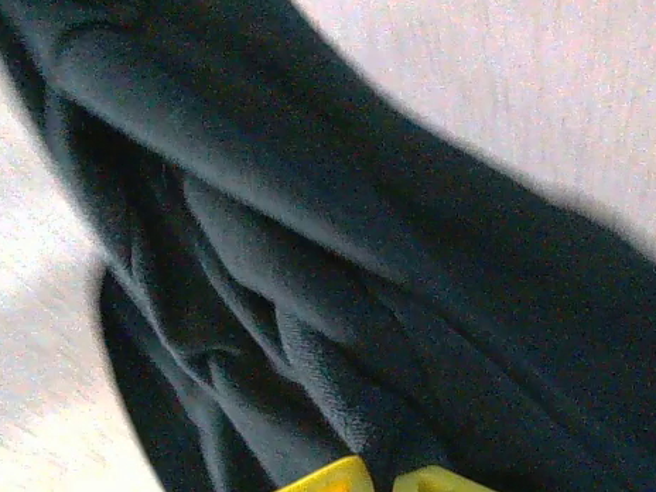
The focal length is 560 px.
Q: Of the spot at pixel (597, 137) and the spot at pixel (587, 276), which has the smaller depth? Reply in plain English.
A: Weighing the spot at pixel (597, 137) against the spot at pixel (587, 276) for camera distance, the nearer is the spot at pixel (587, 276).
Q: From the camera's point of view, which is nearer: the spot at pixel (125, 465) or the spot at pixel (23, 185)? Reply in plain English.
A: Of the spot at pixel (125, 465) and the spot at pixel (23, 185), the lower depth value goes to the spot at pixel (125, 465).
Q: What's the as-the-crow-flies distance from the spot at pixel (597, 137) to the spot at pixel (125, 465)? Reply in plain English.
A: The estimated distance from the spot at pixel (125, 465) to the spot at pixel (597, 137) is 33.0 centimetres.
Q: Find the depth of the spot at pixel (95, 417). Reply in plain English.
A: The distance from the camera to the spot at pixel (95, 417) is 31.5 centimetres.
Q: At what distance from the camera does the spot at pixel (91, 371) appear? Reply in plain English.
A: The distance between the lens and the spot at pixel (91, 371) is 32.6 centimetres.
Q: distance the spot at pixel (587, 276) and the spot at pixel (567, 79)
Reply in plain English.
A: The vector from the spot at pixel (587, 276) to the spot at pixel (567, 79) has a length of 13.9 centimetres.
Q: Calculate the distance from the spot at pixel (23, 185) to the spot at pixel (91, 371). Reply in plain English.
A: The estimated distance from the spot at pixel (91, 371) to the spot at pixel (23, 185) is 14.5 centimetres.
